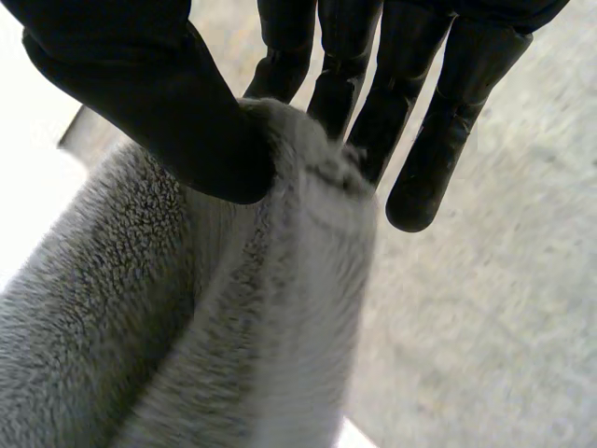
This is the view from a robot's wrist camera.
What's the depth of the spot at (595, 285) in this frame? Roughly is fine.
~22 in
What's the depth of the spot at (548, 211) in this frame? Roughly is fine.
~23 in
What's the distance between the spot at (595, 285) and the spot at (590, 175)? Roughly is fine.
~7 in
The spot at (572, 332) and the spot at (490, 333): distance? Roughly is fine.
~5 in
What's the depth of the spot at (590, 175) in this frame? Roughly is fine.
~23 in
